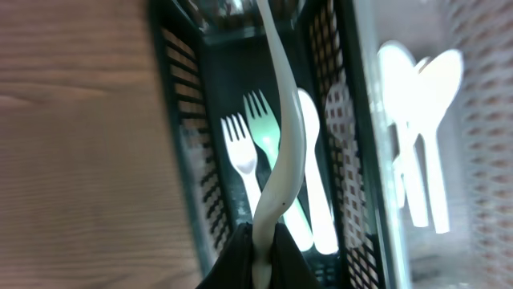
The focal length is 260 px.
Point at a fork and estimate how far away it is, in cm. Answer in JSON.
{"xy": [239, 144], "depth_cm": 24.2}
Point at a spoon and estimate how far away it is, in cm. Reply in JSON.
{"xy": [323, 228], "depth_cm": 24.9}
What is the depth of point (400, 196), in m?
0.247
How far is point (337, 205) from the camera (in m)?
0.242
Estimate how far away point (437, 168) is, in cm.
24.8
